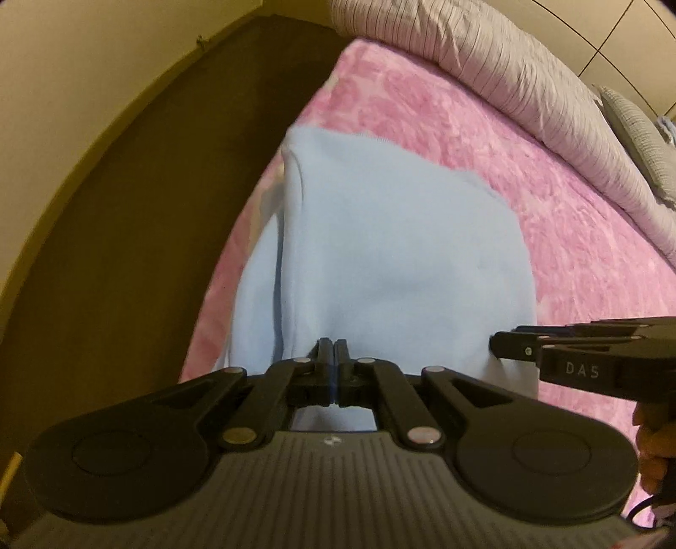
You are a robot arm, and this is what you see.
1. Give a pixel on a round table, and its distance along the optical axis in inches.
I don't see the round table anywhere in the frame.
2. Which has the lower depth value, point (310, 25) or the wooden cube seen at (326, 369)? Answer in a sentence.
I can't see the wooden cube here.
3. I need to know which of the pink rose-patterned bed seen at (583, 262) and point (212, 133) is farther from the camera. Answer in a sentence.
Point (212, 133) is farther.
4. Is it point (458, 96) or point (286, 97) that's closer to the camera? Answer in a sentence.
Point (458, 96) is closest.
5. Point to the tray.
I can't tell, because I don't see any tray.
